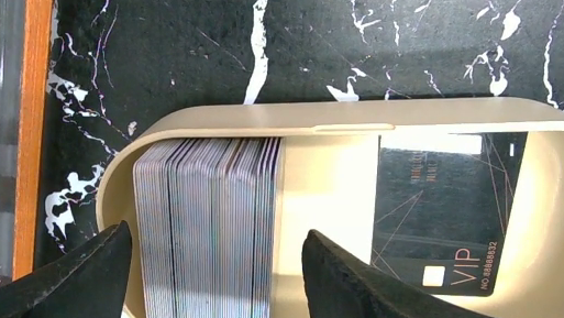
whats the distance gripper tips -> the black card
3.9 in
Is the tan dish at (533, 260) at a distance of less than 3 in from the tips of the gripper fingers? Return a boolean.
false
